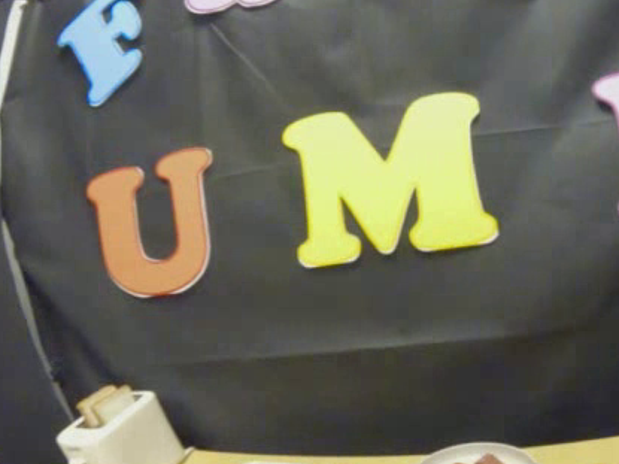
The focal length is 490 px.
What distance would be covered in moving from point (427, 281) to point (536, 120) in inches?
14.54

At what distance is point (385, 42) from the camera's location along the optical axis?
821 millimetres

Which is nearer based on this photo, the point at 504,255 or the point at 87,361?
the point at 504,255

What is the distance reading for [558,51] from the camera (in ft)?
2.339

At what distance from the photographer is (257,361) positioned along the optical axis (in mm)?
878

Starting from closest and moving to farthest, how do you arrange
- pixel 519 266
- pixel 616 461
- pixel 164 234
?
pixel 616 461 → pixel 519 266 → pixel 164 234

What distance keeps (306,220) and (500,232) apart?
34.1 cm

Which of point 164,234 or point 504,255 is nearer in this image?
point 504,255

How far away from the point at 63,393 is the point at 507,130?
1088 mm

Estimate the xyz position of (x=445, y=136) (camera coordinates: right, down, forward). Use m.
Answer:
(0.225, -0.191, 0.788)

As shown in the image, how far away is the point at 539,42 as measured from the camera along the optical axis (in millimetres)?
726

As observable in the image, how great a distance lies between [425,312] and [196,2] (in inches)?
34.75

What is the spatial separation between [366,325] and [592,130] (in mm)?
552

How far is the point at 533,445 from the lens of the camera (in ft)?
2.325

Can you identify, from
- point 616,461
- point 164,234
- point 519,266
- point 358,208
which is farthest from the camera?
point 164,234

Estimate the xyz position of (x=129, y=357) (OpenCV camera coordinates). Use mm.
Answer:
(-408, 281, 955)

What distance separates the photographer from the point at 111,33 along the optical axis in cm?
95.2

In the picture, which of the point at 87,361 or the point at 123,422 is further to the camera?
the point at 87,361

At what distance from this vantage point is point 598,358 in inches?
26.48

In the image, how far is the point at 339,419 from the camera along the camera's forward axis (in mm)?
828

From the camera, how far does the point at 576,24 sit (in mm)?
697

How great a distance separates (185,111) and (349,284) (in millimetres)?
517

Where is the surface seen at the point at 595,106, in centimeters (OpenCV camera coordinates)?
(46.7, -26.5, 68.9)
